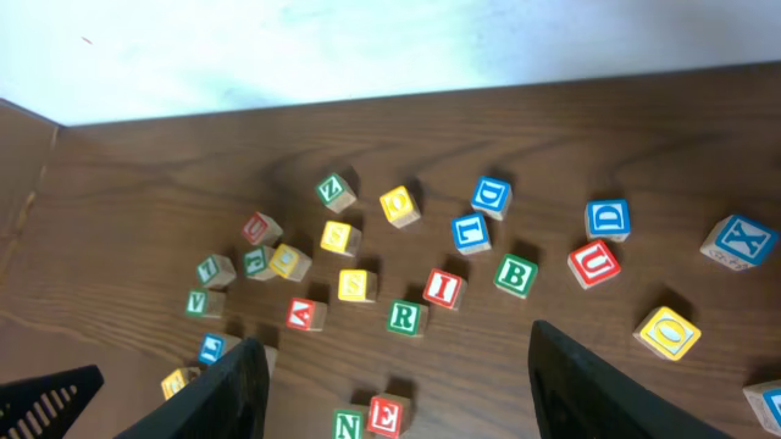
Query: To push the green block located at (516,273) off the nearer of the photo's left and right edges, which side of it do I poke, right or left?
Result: left
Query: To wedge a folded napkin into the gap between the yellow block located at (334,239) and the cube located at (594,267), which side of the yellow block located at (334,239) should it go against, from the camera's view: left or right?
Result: right
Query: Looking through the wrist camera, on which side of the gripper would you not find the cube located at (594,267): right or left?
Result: left
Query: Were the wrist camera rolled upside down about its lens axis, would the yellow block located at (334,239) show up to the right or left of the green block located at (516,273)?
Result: right
